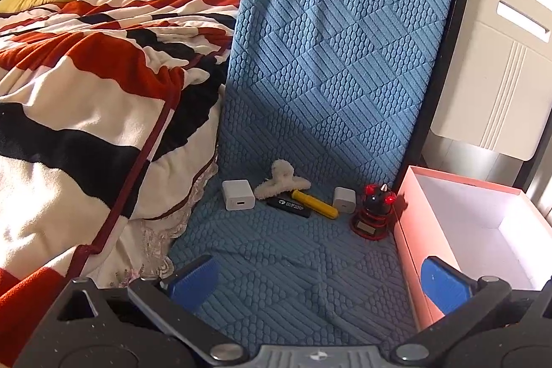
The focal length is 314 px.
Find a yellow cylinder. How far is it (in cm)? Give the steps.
Pixel: (313, 204)
Edges: (291, 192), (338, 216)
Size in pixels = √((338 − 291)² + (216 − 192)²) = 53 px
Physical size ≈ 10.0 cm
Depth = focal length × physical size / size in pixels = 314 × 10.0 / 53 = 59.2 cm
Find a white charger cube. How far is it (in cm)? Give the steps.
Pixel: (238, 194)
Edges: (223, 196), (253, 194)
Size in pixels = √((253 − 223)² + (196 − 194)²) = 30 px
Physical size ≈ 5.4 cm
Depth = focal length × physical size / size in pixels = 314 × 5.4 / 30 = 56.5 cm
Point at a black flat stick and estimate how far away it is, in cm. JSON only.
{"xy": [290, 208], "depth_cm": 56.8}
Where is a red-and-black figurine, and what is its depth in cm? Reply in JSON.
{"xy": [374, 209], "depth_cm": 55.1}
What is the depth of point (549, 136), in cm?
57.9
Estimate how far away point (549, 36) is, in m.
0.475
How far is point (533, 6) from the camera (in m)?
0.446
